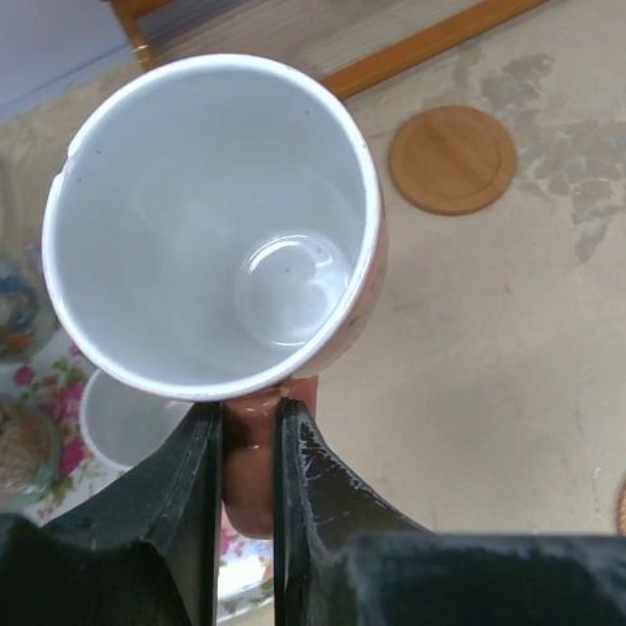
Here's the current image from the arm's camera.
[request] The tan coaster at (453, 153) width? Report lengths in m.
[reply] Looks like 0.090 metres.
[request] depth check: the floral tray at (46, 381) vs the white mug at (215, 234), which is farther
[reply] Looks like the floral tray.
